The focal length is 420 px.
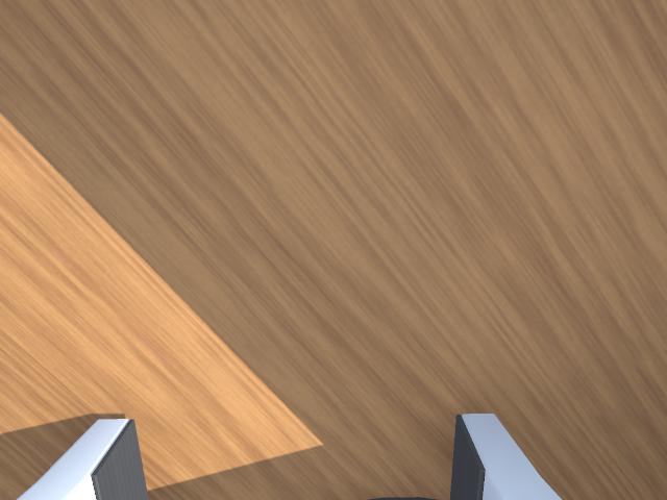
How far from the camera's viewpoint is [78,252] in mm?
79

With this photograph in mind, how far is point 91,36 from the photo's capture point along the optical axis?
0.068 meters

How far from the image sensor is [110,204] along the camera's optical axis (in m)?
0.076

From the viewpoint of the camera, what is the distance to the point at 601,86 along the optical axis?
0.225ft

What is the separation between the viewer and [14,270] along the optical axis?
0.081 metres

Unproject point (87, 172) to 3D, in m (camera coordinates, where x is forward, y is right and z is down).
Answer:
(0.075, -0.044, -0.014)

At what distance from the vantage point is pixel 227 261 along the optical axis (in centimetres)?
7.9

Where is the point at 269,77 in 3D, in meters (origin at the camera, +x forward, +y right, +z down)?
(0.069, -0.011, -0.029)

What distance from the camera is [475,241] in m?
0.077

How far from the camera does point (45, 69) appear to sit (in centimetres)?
7.0

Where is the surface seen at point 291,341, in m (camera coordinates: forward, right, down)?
(0.084, -0.008, 0.018)

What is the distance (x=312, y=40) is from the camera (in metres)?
0.068
